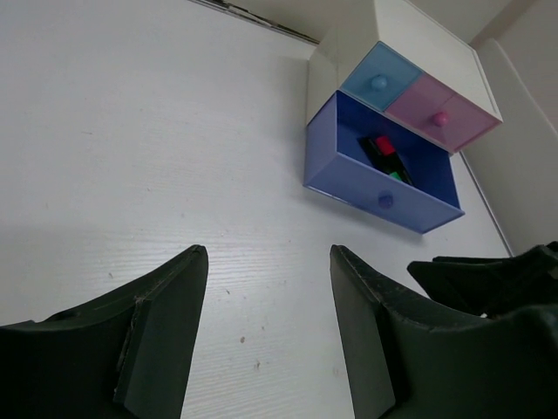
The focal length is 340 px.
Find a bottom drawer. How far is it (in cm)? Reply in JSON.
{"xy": [340, 170], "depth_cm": 41.9}
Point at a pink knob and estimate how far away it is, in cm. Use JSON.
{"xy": [440, 118], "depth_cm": 47.1}
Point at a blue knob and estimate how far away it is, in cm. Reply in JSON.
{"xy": [378, 83], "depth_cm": 43.1}
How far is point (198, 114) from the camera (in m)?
0.417
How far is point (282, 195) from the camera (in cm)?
42.6
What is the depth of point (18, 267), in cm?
25.7
